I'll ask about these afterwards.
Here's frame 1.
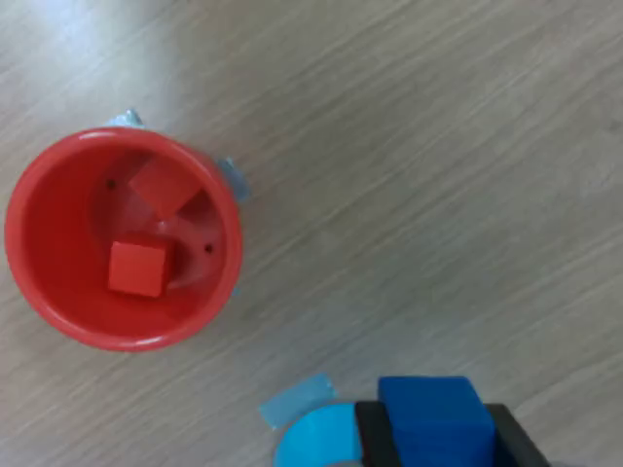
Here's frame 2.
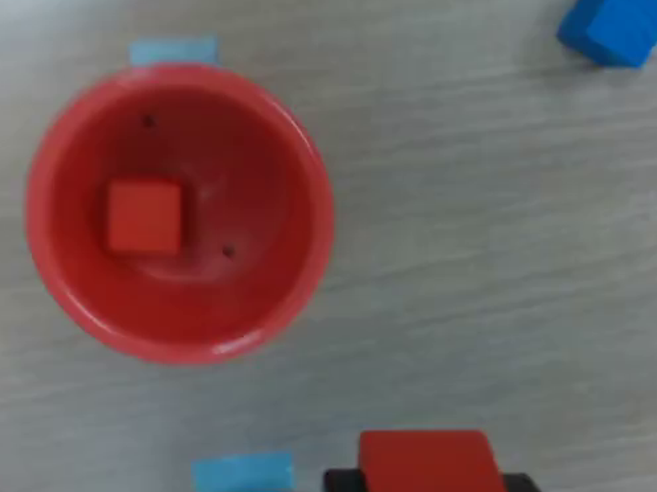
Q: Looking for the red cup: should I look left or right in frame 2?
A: Left.
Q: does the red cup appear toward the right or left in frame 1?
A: Left.
